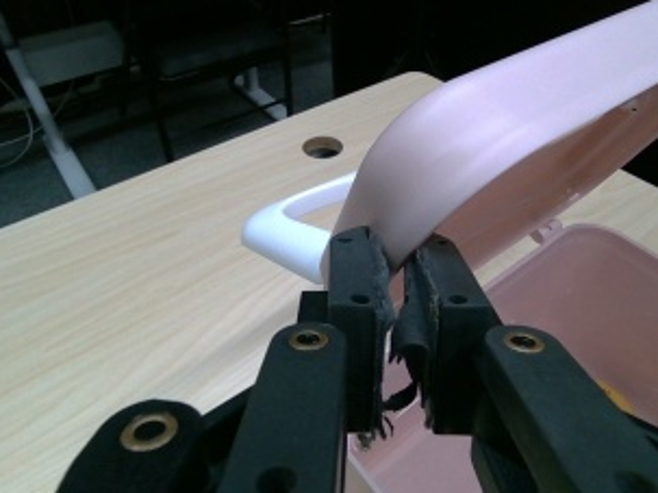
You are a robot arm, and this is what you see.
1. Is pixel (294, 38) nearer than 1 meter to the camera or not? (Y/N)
N
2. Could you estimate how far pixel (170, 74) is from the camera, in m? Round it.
1.23
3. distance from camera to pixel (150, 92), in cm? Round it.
125
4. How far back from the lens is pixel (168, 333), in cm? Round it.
39
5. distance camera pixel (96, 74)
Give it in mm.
1864
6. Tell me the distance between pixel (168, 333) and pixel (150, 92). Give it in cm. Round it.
104
